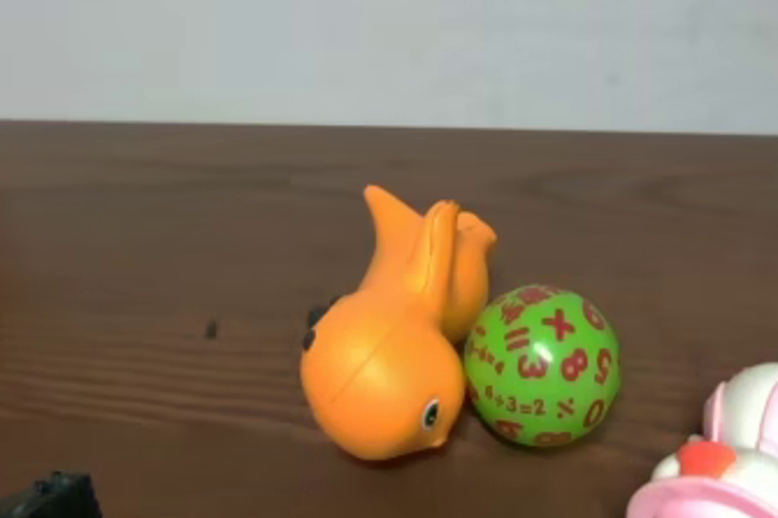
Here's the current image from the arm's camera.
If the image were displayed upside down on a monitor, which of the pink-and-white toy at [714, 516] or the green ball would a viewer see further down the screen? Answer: The green ball
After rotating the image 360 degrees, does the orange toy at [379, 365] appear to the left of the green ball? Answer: Yes
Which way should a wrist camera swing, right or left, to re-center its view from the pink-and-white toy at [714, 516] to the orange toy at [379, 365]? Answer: Left
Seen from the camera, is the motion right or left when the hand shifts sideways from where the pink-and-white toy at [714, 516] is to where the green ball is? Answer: Left
